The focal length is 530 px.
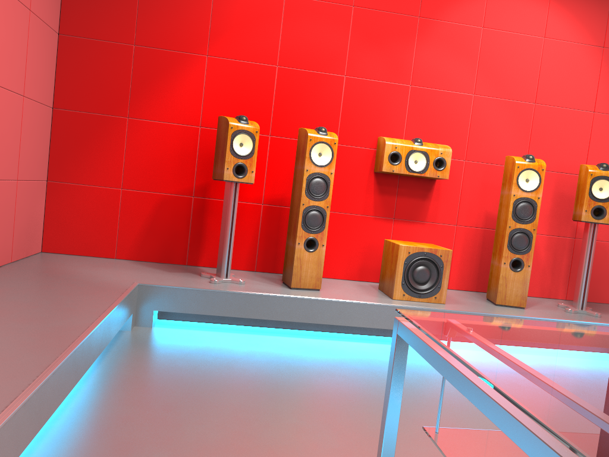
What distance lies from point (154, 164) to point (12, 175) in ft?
3.06

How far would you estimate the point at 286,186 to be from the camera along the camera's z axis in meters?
3.87

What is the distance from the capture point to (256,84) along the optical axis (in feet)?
12.4

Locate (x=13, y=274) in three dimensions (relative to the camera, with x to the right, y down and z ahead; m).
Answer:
(-1.60, 0.25, 2.90)

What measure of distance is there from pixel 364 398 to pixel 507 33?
305 centimetres

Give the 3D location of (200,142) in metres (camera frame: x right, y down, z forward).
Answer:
(-0.74, -0.61, 3.77)

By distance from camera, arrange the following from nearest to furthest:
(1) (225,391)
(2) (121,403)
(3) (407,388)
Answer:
(2) (121,403), (1) (225,391), (3) (407,388)

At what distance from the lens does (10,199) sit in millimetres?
3089

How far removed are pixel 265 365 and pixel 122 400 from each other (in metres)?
0.77

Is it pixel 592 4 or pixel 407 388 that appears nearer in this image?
pixel 407 388

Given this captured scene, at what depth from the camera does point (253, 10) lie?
374 centimetres

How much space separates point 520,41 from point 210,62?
2336 millimetres

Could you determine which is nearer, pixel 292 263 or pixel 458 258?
pixel 292 263

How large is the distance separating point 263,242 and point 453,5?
7.40ft

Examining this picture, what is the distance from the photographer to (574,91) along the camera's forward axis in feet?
13.4

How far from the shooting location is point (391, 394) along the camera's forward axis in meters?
0.93

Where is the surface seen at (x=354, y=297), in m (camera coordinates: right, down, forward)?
(0.32, 0.44, 3.33)

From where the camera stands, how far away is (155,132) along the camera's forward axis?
12.2ft

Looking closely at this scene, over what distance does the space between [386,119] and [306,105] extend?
0.61 m

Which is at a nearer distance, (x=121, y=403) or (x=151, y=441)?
(x=151, y=441)

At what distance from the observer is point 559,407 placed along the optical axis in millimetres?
539

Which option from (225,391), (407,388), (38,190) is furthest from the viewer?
(38,190)

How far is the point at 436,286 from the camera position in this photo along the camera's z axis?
3.43 metres
